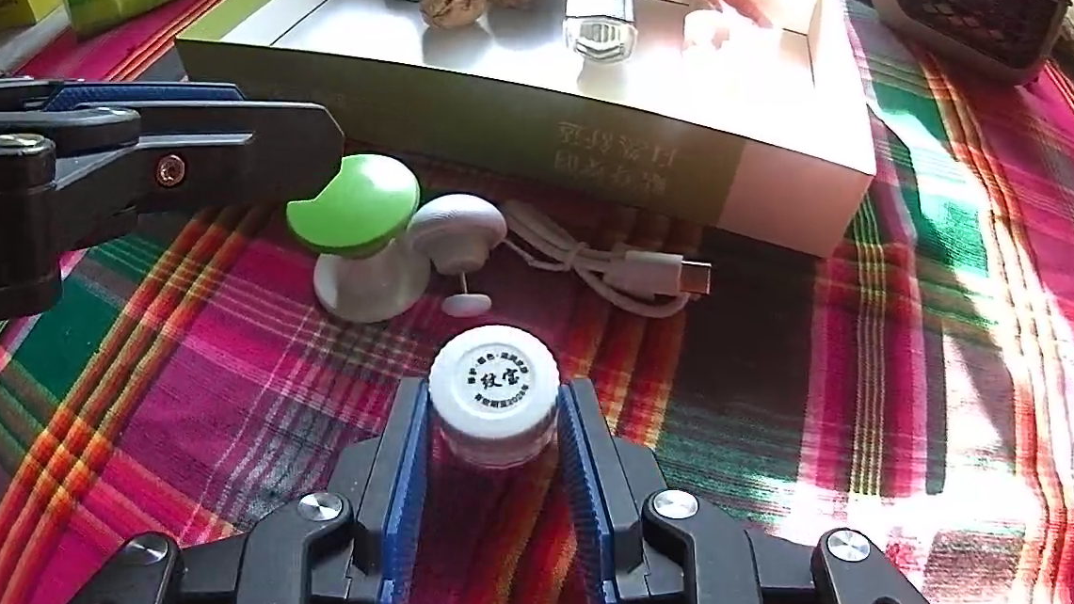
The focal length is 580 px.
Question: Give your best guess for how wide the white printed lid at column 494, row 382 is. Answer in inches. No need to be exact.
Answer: 1 in.

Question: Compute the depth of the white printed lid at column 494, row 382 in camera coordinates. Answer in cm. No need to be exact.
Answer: 11 cm.

